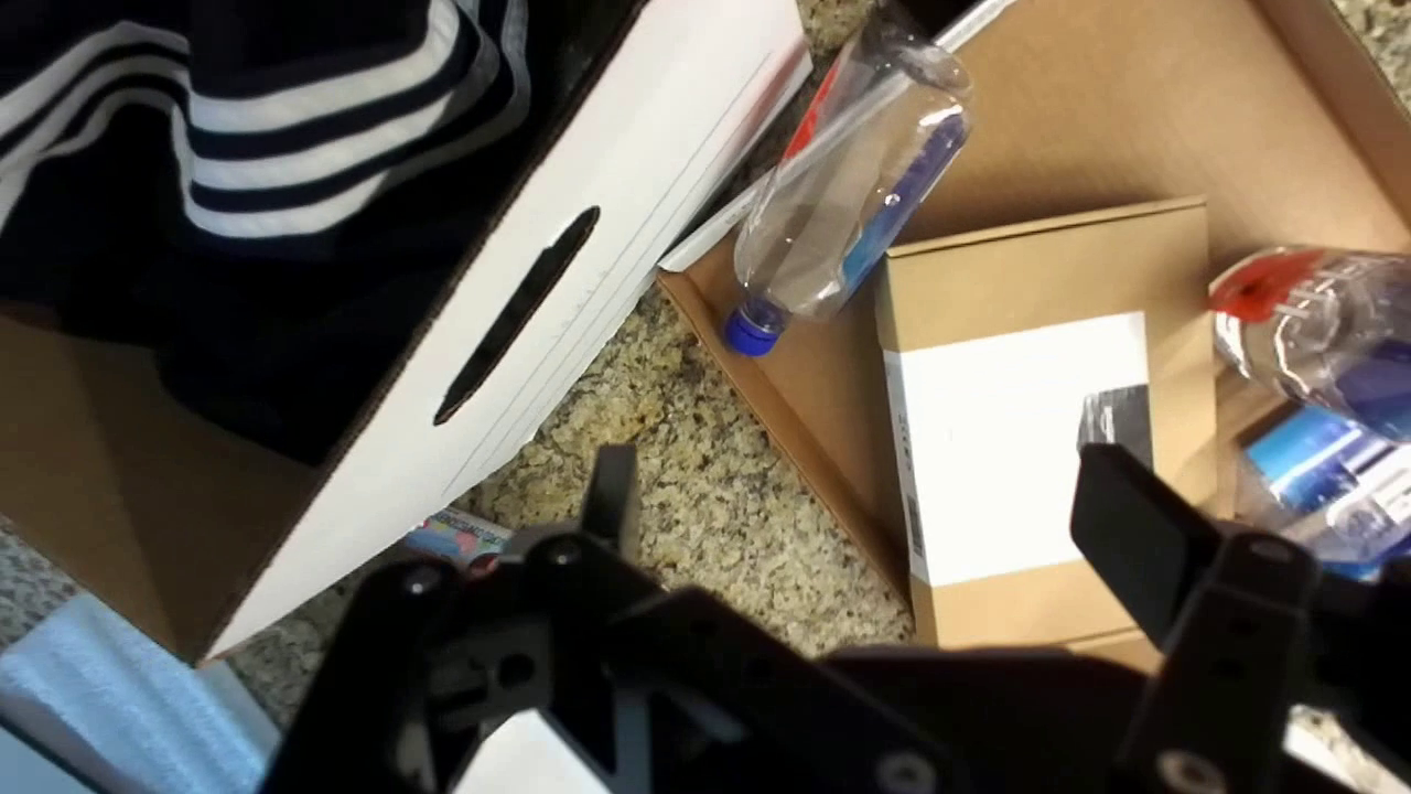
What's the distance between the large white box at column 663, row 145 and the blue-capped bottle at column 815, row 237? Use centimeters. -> It's about 11.5 centimeters.
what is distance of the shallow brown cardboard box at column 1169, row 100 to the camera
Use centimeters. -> The shallow brown cardboard box at column 1169, row 100 sits about 41.3 centimeters away.
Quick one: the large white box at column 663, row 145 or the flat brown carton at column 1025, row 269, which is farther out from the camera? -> The flat brown carton is deeper.
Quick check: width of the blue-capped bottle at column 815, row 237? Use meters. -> Close to 0.066 meters.
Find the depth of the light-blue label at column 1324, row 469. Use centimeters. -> I'd estimate 38.6 centimeters.
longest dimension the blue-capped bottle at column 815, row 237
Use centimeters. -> It comes to about 18.3 centimeters.
